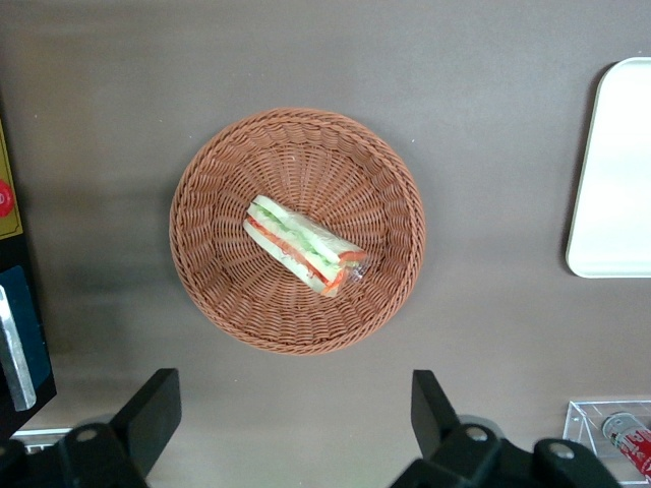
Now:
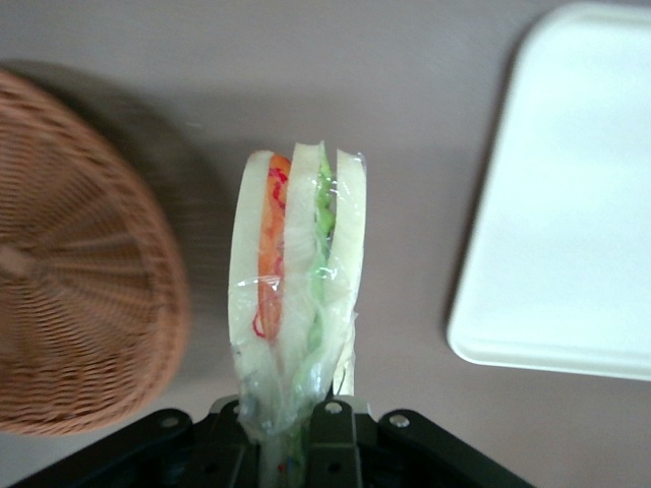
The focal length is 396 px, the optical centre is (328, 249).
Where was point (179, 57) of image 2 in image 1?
[410, 103]
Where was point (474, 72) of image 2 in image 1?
[573, 97]
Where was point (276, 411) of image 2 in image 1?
moved
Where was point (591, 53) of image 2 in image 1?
[637, 80]
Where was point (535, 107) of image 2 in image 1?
[609, 112]
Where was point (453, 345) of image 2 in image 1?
[569, 264]
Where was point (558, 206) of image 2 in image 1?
[628, 169]
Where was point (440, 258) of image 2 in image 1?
[558, 209]
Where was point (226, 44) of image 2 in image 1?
[436, 94]
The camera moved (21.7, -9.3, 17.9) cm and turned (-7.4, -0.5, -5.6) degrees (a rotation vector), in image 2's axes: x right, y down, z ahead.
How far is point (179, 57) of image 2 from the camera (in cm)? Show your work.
Same point in image 1: (410, 103)
Lens distortion: small
Without the rotation = (410, 103) rotated by (7.4, 0.5, 5.6) degrees = (436, 51)
Disparity in x = 436 - 179 = 257 px
Pixels from centre = 436 - 328 = 108 px
Depth = (focal length · move right - pixels from centre · move ahead) / disparity = (396 · 21.7 - 108 · 17.9) / 257 = (8593.2 - 1933.2) / 257 = 6660 / 257 = 25.9 cm
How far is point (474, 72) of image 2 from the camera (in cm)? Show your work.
Same point in image 1: (573, 97)
Lens distortion: small
Without the rotation = (573, 97) rotated by (7.4, 0.5, 5.6) degrees = (609, 61)
Disparity in x = 609 - 474 = 135 px
Pixels from centre = 609 - 328 = 281 px
Depth = (focal length · move right - pixels from centre · move ahead) / disparity = (396 · 21.7 - 281 · 17.9) / 135 = (8593.2 - 5029.9) / 135 = 3563.3 / 135 = 26.4 cm
